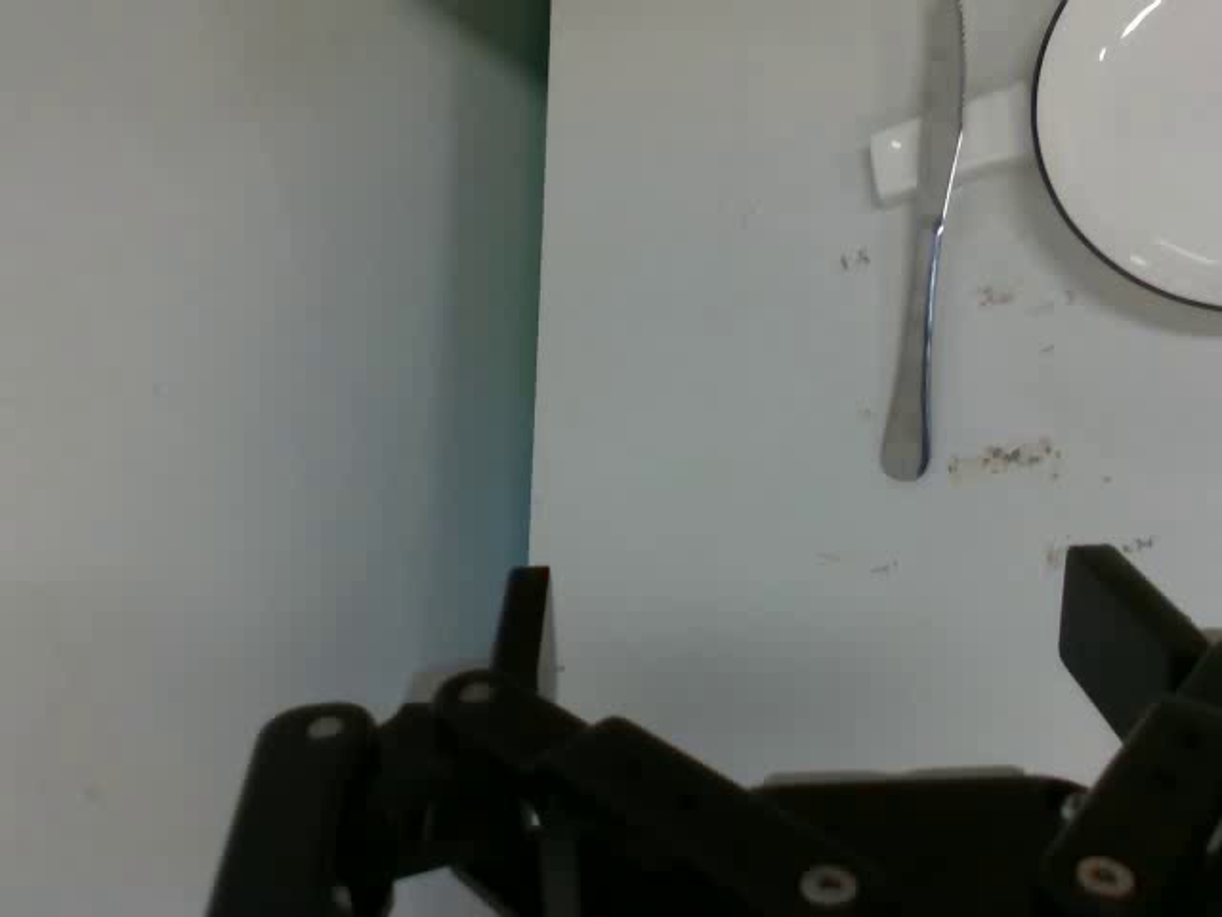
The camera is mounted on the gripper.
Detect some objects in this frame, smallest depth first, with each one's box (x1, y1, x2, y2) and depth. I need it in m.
white plate: [1033, 0, 1222, 308]; 0.480 m
silver table knife: [882, 0, 966, 481]; 0.520 m

